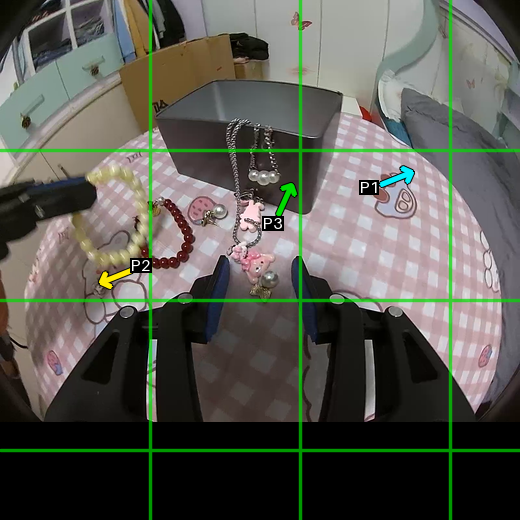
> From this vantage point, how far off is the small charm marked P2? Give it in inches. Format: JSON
{"estimate_in": 4.8}
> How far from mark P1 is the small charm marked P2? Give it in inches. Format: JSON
{"estimate_in": 12.7}
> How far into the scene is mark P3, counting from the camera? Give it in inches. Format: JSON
{"estimate_in": 5.3}
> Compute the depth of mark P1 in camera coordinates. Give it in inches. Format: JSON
{"estimate_in": 6.8}
